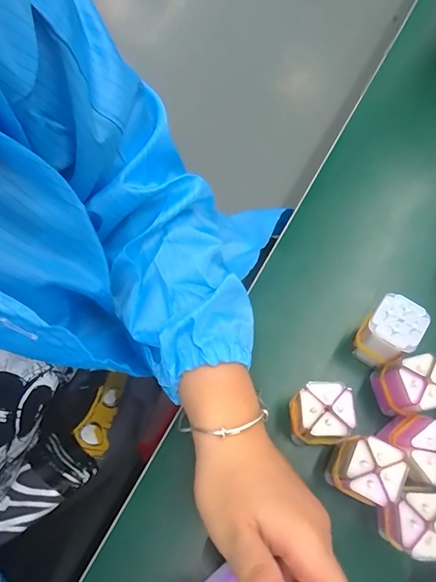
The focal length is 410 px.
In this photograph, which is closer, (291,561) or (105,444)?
(291,561)

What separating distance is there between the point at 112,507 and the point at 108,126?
0.416 meters

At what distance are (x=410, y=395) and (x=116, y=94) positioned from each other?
25.8cm

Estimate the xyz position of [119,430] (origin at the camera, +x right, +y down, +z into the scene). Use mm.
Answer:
(-97, 138, 407)

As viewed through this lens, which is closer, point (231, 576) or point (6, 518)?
point (231, 576)

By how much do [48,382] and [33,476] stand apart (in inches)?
4.60

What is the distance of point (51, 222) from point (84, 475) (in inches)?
9.80

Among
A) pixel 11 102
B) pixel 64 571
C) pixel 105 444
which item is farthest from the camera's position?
pixel 64 571

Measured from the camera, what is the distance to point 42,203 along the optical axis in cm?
21.1

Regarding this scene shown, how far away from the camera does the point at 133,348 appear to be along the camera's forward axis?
282 mm

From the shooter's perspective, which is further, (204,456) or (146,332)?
(146,332)

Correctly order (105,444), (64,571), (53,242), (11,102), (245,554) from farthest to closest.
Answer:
(64,571) → (105,444) → (53,242) → (245,554) → (11,102)

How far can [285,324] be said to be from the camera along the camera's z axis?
338 millimetres

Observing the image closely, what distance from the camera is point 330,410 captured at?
0.251 m

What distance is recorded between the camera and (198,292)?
0.942 feet

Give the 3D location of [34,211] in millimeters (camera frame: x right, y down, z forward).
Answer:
(-93, -40, 211)

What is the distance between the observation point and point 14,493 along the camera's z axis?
33.5 centimetres

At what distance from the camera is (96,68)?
0.230 metres

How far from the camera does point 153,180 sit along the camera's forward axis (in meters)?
0.297

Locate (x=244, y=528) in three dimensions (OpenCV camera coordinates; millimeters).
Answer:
(15, 126, 216)

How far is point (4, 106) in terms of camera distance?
0.175 m

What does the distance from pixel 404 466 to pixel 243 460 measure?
96 mm

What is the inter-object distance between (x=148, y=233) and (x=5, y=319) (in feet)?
0.449
